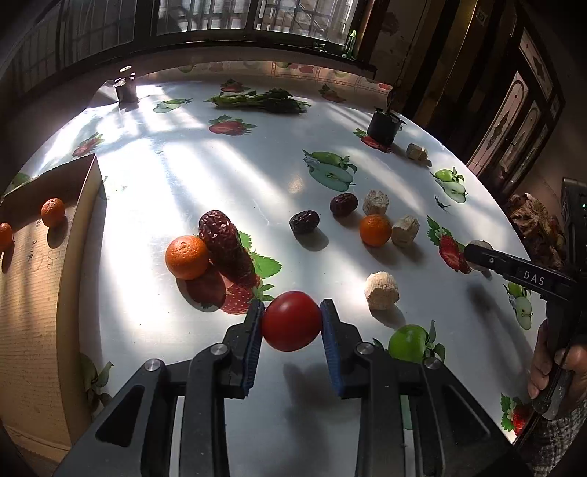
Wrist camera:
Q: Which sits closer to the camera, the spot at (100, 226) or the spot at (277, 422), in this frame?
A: The spot at (277, 422).
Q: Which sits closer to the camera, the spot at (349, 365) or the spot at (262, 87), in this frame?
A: The spot at (349, 365).
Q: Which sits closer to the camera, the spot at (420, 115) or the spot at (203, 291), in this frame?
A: The spot at (203, 291).
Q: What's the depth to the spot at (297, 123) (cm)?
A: 35.3 centimeters.
